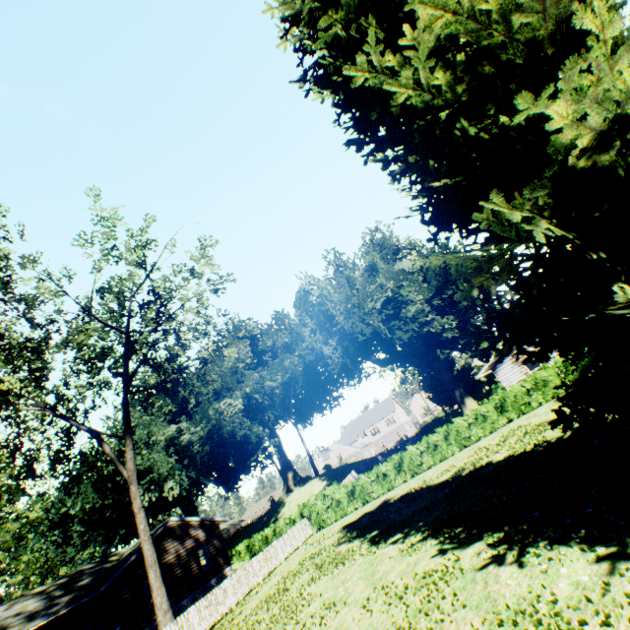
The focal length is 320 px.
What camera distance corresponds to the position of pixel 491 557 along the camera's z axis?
23.1 ft

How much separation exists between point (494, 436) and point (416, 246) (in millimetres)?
30199

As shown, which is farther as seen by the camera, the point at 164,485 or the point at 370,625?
the point at 164,485

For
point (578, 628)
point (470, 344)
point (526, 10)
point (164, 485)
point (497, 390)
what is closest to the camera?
point (578, 628)

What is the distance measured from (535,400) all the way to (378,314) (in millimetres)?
13827

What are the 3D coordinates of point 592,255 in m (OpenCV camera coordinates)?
(4.29, -0.92, 4.87)

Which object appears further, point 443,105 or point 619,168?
point 443,105

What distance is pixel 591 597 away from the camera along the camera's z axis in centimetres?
454

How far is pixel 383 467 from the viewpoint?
24.1 meters

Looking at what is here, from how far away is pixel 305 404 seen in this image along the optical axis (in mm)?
56156

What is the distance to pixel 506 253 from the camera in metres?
6.33

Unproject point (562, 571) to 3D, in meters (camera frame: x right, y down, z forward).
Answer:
(4.16, 4.31, 5.29)

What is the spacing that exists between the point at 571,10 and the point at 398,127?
221 inches

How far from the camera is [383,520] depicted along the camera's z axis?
16.3 metres

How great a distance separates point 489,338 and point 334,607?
902 cm

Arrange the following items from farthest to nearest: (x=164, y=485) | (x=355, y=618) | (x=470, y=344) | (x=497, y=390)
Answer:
(x=497, y=390)
(x=470, y=344)
(x=164, y=485)
(x=355, y=618)

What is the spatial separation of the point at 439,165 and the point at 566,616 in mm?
9086

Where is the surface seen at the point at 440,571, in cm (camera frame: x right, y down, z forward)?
(311, 635, 780)

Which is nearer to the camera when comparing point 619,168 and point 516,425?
point 619,168

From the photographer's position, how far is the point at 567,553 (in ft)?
18.7

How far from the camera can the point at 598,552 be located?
17.4ft

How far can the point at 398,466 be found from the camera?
78.6 feet

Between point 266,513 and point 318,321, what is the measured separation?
35888 millimetres
